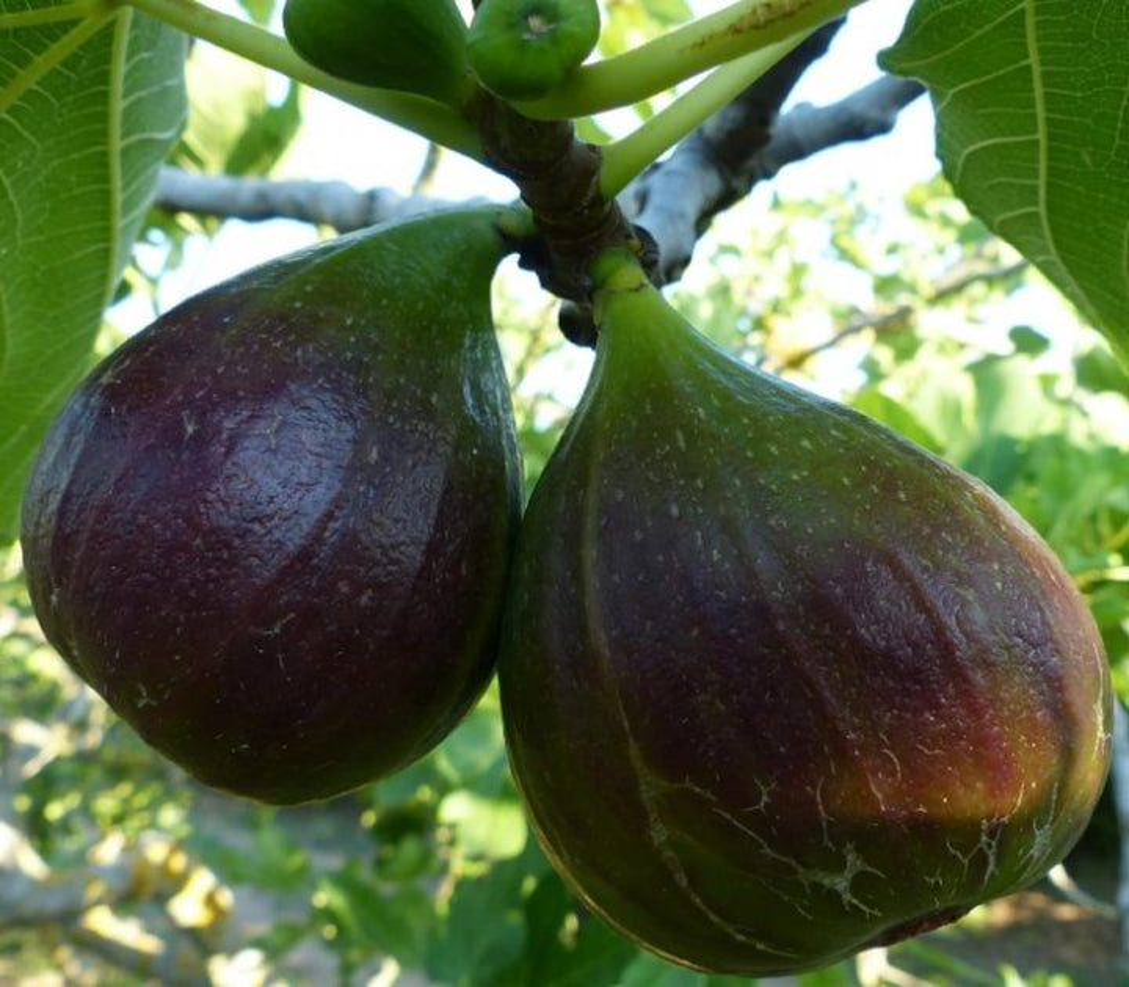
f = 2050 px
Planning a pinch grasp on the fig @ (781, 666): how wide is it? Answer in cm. To grasp the fig @ (781, 666), the gripper must open about 5.2 centimetres.
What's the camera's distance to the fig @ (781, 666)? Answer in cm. Judging by eye, the fig @ (781, 666) is 16.4 centimetres from the camera.
